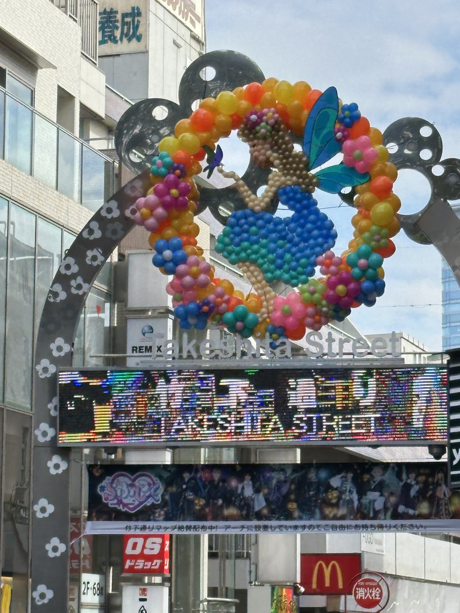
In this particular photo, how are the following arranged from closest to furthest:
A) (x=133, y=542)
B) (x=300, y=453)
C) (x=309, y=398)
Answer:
(x=309, y=398), (x=133, y=542), (x=300, y=453)

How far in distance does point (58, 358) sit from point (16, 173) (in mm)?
9829

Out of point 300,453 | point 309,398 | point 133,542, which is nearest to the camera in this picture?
point 309,398

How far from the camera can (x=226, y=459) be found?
116 ft

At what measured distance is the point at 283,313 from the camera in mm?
17438

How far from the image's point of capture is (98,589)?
30859 mm

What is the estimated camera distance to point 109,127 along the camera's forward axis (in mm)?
34031

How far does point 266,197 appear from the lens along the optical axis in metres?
18.0

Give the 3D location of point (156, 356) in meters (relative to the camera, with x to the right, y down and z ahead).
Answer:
(-0.91, 0.62, 17.02)

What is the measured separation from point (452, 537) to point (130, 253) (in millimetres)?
24097

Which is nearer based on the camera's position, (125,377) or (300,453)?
(125,377)

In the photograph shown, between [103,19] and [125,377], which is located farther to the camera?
[103,19]

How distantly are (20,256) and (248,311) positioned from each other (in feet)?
32.8

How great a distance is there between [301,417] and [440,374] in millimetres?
1748

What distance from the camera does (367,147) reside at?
17.4 metres

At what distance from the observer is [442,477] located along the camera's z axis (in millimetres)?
17047

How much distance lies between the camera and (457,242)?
17.0 m

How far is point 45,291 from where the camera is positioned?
2778 cm

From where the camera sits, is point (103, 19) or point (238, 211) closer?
point (238, 211)

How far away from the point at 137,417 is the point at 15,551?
9.56 m

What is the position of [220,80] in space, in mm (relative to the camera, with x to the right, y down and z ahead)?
(-129, -2935, 17953)

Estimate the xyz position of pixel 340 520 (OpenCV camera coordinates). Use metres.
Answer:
(1.36, 2.63, 17.02)

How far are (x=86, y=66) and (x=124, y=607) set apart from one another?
12.5 m
